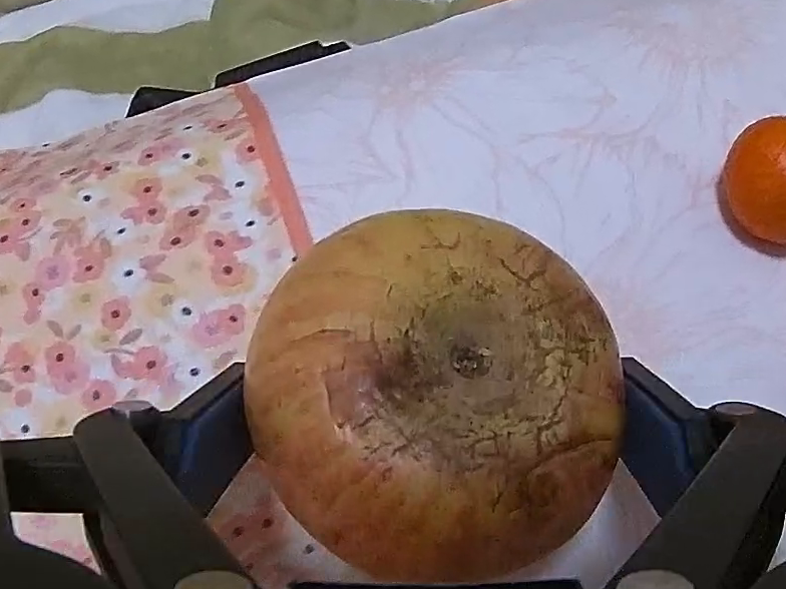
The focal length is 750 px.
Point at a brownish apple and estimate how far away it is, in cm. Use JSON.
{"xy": [434, 369], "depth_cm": 11.5}
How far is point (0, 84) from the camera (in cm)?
44.9
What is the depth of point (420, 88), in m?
0.226
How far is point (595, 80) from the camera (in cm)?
22.9
